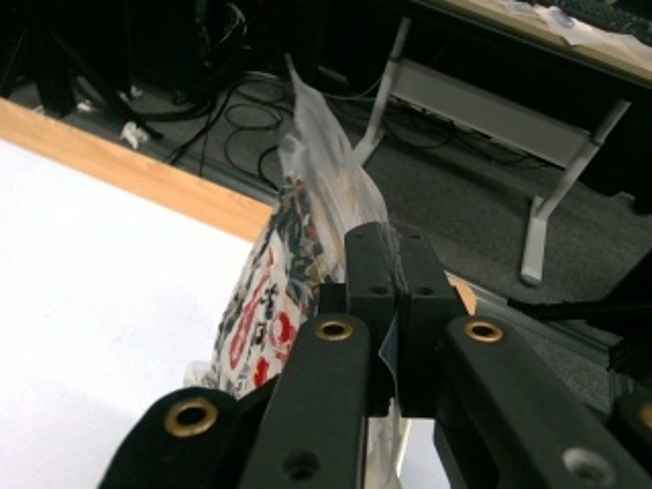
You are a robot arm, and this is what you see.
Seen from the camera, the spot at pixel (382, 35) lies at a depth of 185.1 centimetres.
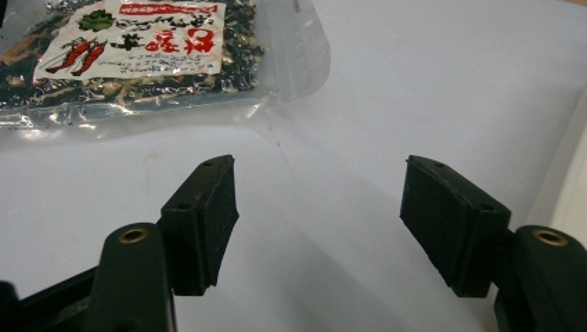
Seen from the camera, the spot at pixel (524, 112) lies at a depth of 19.6 centimetres.
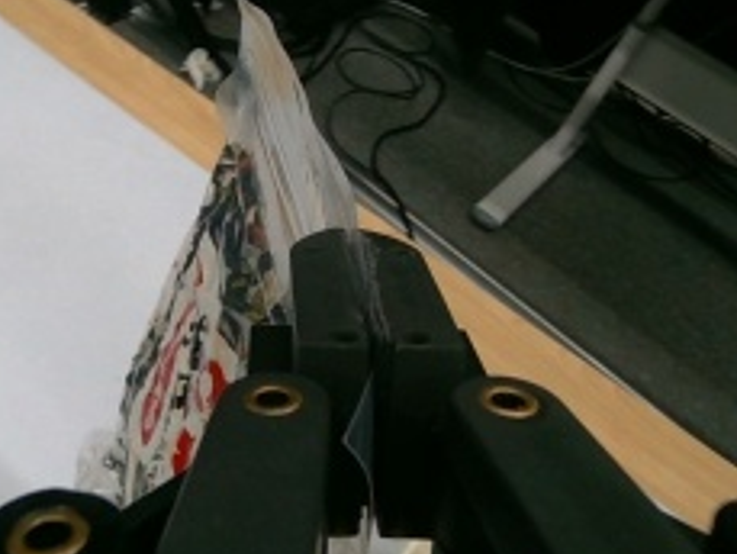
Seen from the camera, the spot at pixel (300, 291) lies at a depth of 9.2 centimetres.
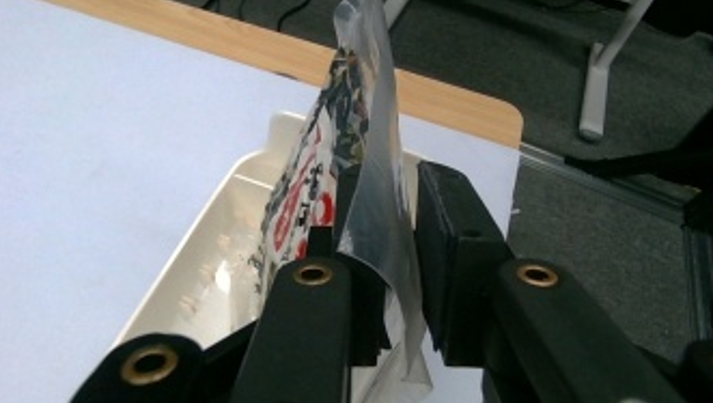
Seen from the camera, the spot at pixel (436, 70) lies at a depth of 151.6 centimetres.
